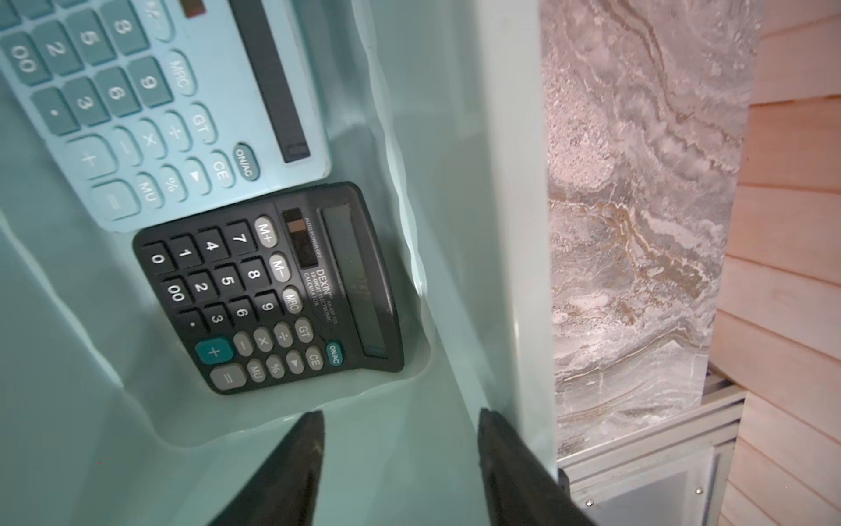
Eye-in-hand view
- right shift needed to reach the calculator seen at x=164, y=94?
= No
- How far should I advance the hand so its fingertips are level with the calculator seen at x=164, y=94 in cm? No need to be exact. Leave out the unit.
= 9
